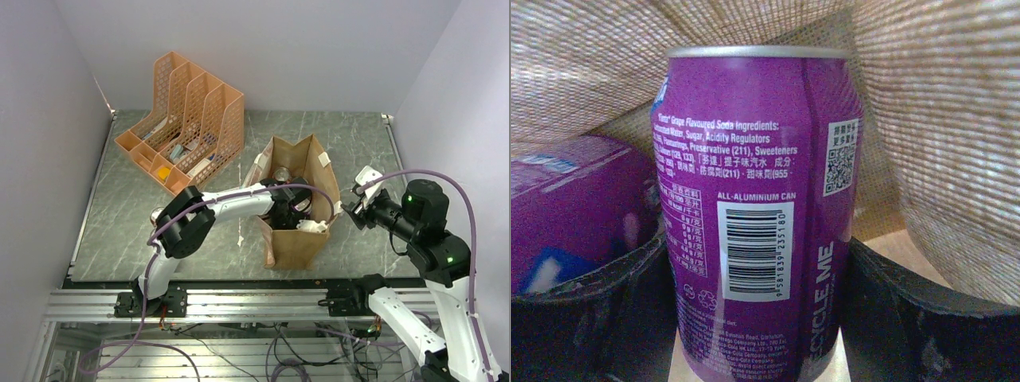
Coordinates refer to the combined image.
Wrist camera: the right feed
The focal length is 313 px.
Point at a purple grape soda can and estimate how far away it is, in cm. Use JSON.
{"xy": [758, 200], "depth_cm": 7.4}
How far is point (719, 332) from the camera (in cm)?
9.1
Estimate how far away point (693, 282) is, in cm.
9.0
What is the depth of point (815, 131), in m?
0.07
